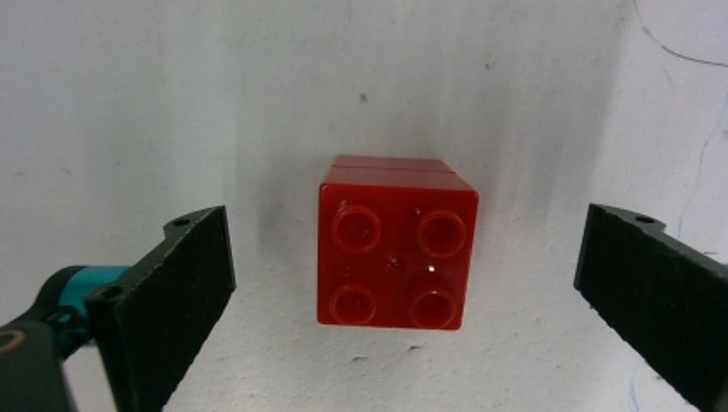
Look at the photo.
**Question:** Looking at this photo, what's the depth of the red block near x=395, y=249? Report lengths in centimetres. Leave out the unit.
**Answer:** 7.4

**Question:** Along the viewing direction, how far away is the surface at x=205, y=59? Report lengths in centimetres. Leave out the unit.
**Answer:** 9.9

**Question:** Find the depth of the surface at x=658, y=103. Report lengths in centimetres. Leave out the unit.
**Answer:** 10.1

**Question:** So how far away from us is the surface at x=23, y=50 in this picture? Report lengths in centimetres. Leave out the unit.
**Answer:** 9.8

**Question:** If I'm looking through this camera, how far away is the surface at x=581, y=165? Report lengths in centimetres. Leave out the unit.
**Answer:** 10.5

**Question:** Distance of the surface at x=232, y=110 from the lens? Report lengths in centimetres. Leave out the unit.
**Answer:** 10.2

